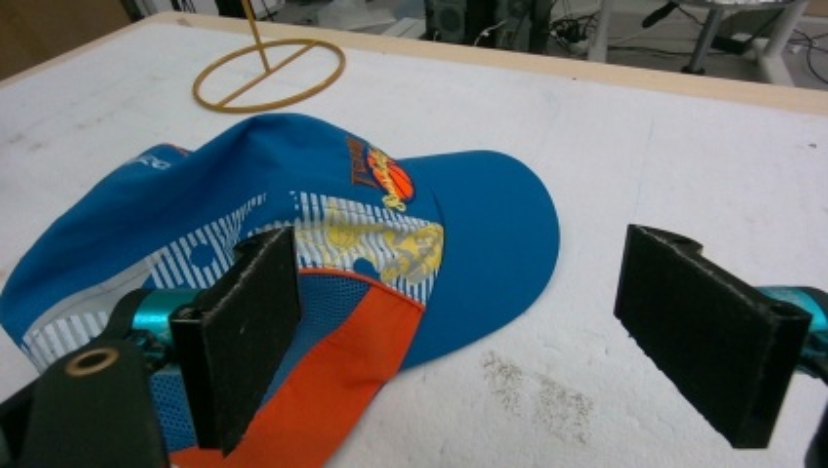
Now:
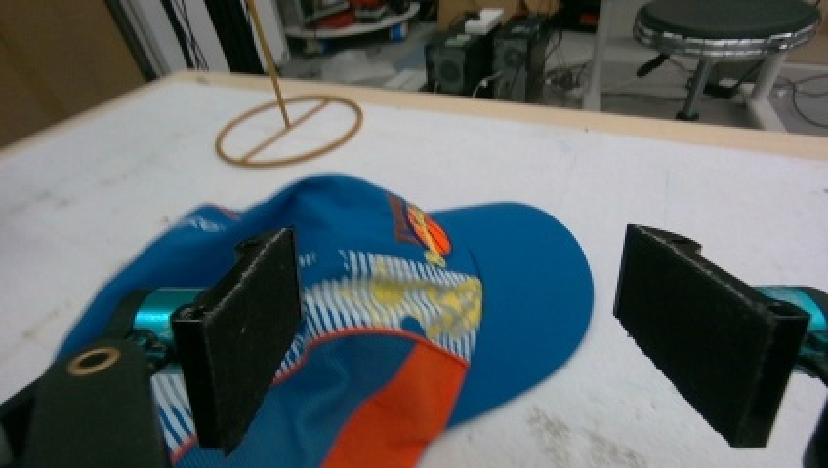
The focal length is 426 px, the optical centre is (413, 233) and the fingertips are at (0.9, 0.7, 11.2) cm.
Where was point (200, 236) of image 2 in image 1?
[148, 173]
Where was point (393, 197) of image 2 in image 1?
[354, 139]
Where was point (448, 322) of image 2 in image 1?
[404, 267]
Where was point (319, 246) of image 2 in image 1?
[269, 186]
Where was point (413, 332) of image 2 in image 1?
[366, 275]
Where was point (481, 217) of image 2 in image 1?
[451, 164]
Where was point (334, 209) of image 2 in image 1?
[287, 149]
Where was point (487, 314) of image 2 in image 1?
[447, 260]
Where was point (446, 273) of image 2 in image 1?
[405, 218]
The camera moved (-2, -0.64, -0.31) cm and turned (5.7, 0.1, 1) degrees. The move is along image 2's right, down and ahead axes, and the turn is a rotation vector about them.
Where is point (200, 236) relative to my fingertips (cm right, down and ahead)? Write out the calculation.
Same point in image 1: (148, 173)
Lens distortion: small
Without the rotation = (148, 173) rotated by (-5.7, -0.1, -1) degrees = (149, 220)
Parallax in x = 149 - 200 = -51 px
Pixels from centre = 149 - 413 = -264 px
Depth = (focal length * move right - pixels from centre * move ahead) / parallax = (426 * (-2) - (-264) * (-0.31)) / (-51) = (-852 - 81.84) / (-51) = -933.84 / (-51) = 18.3 cm
Right of the camera = (x - centre x) * depth / focal length = (200 - 413) * 18.3 / 426 = -9.2 cm
Down from the camera = (y - centre y) * depth / focal length = (236 - 233) * 18.3 / 426 = 0.1 cm
From the fingertips = (right, down, depth) - fingertips = (-9.2, 0.1, 18.3) - (0.9, 0.7, 11.2) = (-10.1, -0.6, 7.1) cm
Would the fingertips close on that exact spot? no
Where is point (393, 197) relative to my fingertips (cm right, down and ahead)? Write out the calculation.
Same point in image 1: (354, 139)
Lens distortion: small
Without the rotation = (354, 139) rotated by (-5.7, -0.1, -1) degrees = (353, 184)
Parallax in x = 353 - 393 = -40 px
Pixels from centre = 353 - 413 = -60 px
Depth = (focal length * move right - pixels from centre * move ahead) / parallax = (426 * (-2) - (-60) * (-0.31)) / (-40) = (-852 - 18.6) / (-40) = -870.6 / (-40) = 21.8 cm
Right of the camera = (x - centre x) * depth / focal length = (393 - 413) * 21.8 / 426 = -1.0 cm
Down from the camera = (y - centre y) * depth / focal length = (197 - 233) * 21.8 / 426 = -1.8 cm
From the fingertips = (right, down, depth) - fingertips = (-1.0, -1.8, 21.8) - (0.9, 0.7, 11.2) = (-1.9, -2.5, 10.6) cm
Would the fingertips close on that exact spot? no
